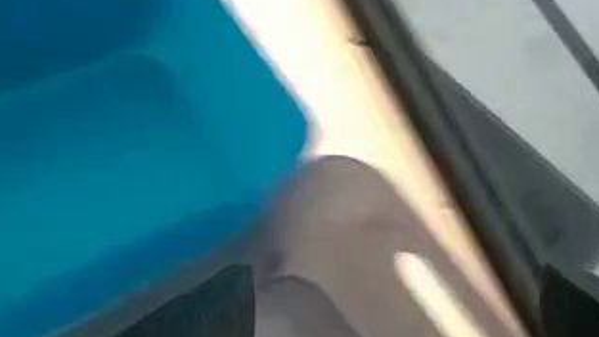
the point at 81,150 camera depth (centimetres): 28.1
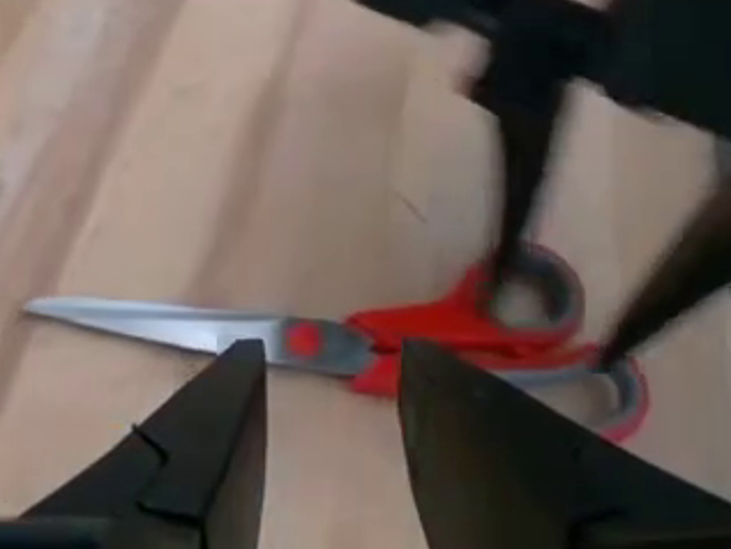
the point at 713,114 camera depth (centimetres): 14.9
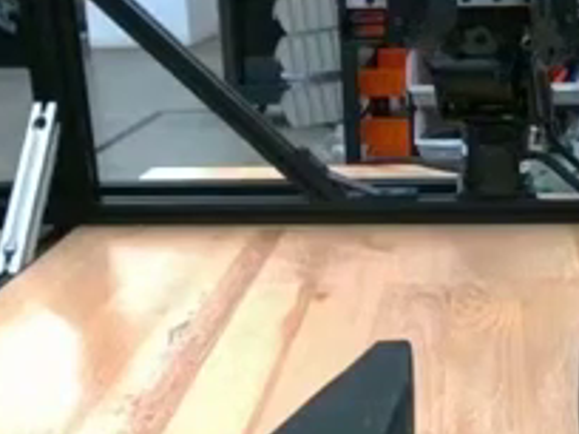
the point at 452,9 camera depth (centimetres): 52.6
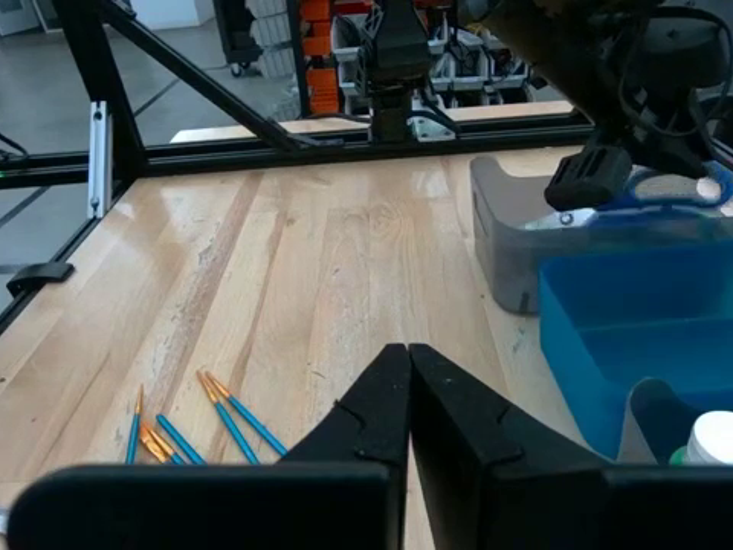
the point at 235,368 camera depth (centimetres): 37.0
